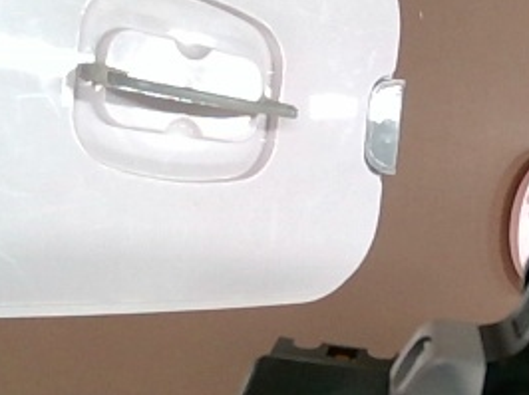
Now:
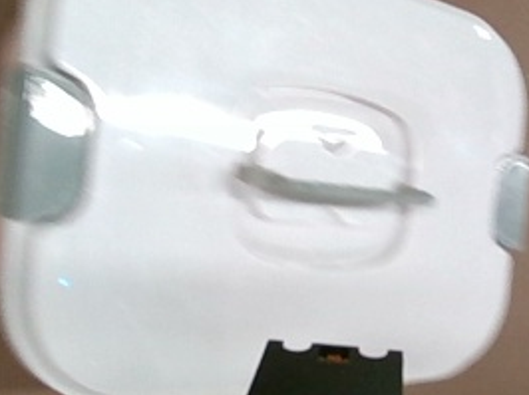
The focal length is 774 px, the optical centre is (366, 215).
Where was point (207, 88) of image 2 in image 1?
out of view
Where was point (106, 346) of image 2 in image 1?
out of view
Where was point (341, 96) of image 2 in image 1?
out of view
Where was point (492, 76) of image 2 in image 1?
out of view
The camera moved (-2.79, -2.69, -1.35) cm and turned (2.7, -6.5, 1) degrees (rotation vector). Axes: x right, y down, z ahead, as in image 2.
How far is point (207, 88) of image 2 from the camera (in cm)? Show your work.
Match in image 1: out of view, so can't triangulate
Depth ≈ 37.3 cm
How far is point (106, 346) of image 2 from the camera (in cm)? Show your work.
Match in image 1: out of view, so can't triangulate
Depth ≈ 34.9 cm
